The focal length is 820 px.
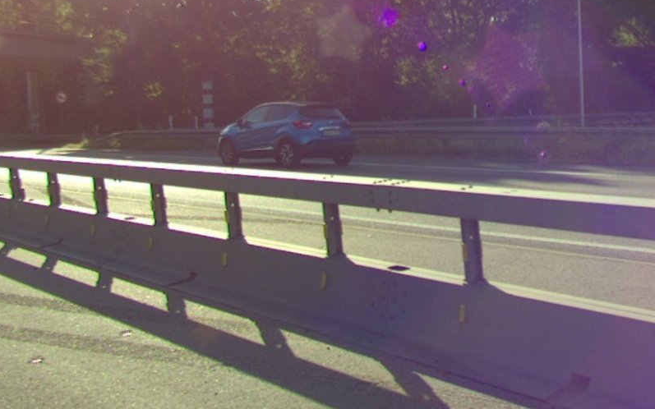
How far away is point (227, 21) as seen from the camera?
48561 millimetres

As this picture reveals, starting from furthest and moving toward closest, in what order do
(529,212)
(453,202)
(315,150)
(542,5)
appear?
1. (542,5)
2. (315,150)
3. (453,202)
4. (529,212)

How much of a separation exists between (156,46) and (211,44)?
9.96 ft

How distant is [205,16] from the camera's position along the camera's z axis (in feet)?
157

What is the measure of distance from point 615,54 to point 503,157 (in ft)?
82.7

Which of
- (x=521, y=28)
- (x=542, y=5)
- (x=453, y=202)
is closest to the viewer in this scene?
(x=453, y=202)

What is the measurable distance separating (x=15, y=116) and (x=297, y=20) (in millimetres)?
34095

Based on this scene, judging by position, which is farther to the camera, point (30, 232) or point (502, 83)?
point (502, 83)

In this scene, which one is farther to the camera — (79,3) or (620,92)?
(79,3)

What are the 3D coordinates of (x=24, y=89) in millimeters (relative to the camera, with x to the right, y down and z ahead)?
(-26038, -10049, 78619)

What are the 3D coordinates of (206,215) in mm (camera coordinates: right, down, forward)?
(-1470, 112, 10971)

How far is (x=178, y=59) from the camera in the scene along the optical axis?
4987 centimetres

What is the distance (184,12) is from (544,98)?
21519mm

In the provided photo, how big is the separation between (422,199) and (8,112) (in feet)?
215

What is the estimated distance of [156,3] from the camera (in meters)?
48.6

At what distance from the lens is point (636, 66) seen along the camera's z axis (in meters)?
42.5

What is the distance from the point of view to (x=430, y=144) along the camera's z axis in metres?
23.1

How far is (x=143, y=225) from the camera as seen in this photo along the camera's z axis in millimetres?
10581

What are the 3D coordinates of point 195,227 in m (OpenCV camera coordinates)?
(-1.45, 0.23, 9.96)

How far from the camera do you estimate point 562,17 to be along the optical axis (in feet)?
132

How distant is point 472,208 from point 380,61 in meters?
37.9

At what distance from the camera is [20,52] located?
56.2m

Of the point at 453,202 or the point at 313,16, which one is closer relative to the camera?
the point at 453,202
